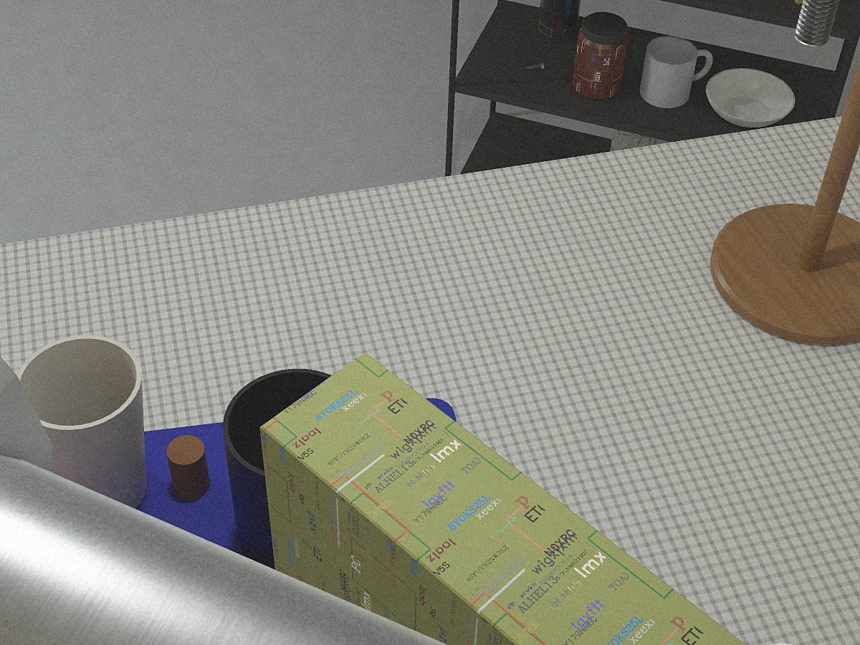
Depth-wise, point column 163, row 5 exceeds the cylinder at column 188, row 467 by one hundred eighty-nine centimetres.
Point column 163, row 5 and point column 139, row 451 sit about two hundred seven centimetres from each other.
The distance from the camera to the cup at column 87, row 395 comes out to eighty-five centimetres.
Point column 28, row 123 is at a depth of two hundred forty-six centimetres.
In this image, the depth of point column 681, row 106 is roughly two hundred thirteen centimetres.
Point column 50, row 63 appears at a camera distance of two hundred fifty-nine centimetres.
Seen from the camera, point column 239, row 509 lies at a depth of eighty-one centimetres.
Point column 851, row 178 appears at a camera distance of one hundred twelve centimetres.
